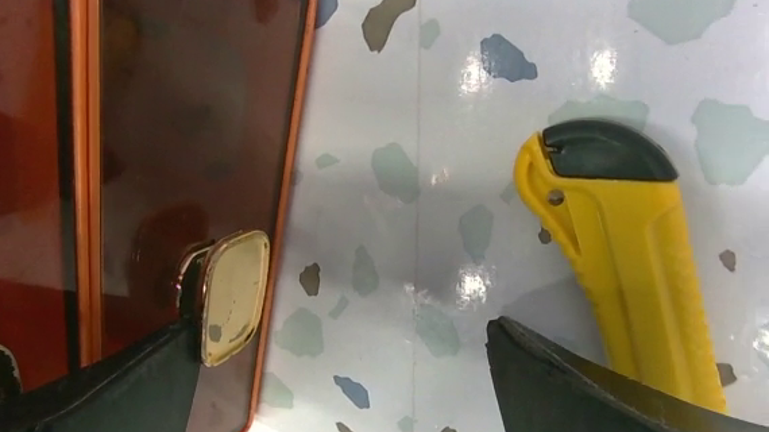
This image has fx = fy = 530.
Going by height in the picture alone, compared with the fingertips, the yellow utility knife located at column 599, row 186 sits higher.
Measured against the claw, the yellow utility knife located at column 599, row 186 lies right.
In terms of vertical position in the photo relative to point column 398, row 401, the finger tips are further up.
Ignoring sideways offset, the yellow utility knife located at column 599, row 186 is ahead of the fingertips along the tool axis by 0.7 centimetres.
